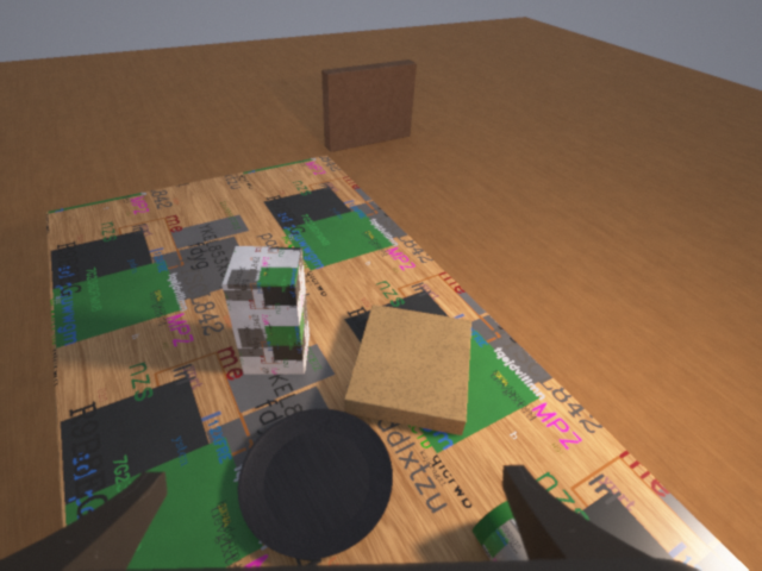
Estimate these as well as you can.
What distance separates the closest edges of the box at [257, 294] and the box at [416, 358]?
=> 63 millimetres
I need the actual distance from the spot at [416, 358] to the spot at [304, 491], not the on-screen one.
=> 200 millimetres
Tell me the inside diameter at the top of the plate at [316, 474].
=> 155 millimetres
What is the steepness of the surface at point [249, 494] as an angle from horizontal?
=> 20 degrees
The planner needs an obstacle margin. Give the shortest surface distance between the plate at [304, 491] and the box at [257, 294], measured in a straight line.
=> 60 millimetres
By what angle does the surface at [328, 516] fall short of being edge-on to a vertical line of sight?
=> 90 degrees
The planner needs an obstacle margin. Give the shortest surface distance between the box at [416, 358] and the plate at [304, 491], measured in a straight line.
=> 5 millimetres
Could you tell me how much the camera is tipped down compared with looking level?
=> 41 degrees
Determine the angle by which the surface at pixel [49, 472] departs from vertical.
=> 90 degrees
